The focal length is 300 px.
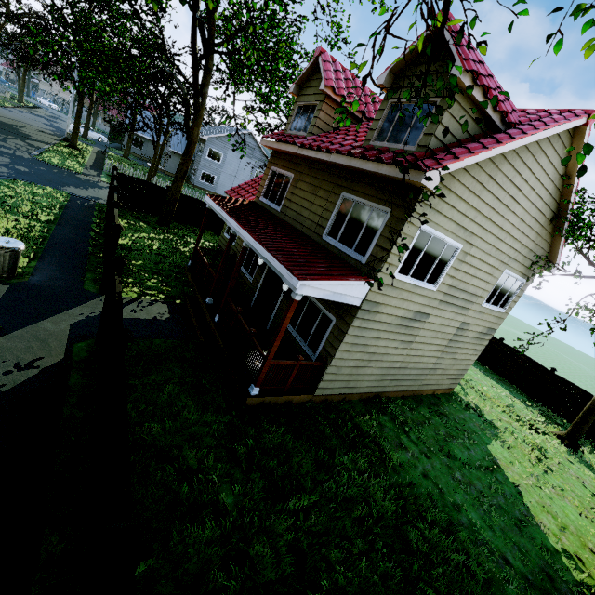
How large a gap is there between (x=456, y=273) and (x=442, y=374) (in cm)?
481

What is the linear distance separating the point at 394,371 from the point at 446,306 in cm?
259

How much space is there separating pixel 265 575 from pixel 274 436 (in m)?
2.47

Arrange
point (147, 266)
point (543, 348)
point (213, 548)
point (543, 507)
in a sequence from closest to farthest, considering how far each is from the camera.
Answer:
point (213, 548), point (543, 507), point (147, 266), point (543, 348)

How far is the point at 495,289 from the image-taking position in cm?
1023

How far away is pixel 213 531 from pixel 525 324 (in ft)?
251

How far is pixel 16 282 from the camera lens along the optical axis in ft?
26.3

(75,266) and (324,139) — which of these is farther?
(75,266)

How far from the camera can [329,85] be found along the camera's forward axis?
31.3 feet

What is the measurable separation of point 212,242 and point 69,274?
10127mm

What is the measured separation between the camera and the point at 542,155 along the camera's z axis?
304 inches

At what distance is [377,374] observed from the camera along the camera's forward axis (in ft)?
30.1

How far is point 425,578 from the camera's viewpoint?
4.97 m

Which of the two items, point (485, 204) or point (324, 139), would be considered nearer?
point (485, 204)

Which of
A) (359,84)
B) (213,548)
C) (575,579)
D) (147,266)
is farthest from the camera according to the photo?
(147,266)

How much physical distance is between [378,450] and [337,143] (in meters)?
8.59

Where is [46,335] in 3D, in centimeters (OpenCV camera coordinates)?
(-572, 86, 677)

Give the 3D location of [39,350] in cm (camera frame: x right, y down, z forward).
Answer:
(-547, 113, 631)

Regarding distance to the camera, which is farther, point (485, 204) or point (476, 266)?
point (476, 266)

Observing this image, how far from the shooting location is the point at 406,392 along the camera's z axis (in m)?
10.8

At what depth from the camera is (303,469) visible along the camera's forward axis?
6168 millimetres

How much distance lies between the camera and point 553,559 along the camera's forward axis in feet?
22.0

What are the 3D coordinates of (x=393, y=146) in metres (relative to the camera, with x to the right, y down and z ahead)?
(2.32, -3.64, 7.16)
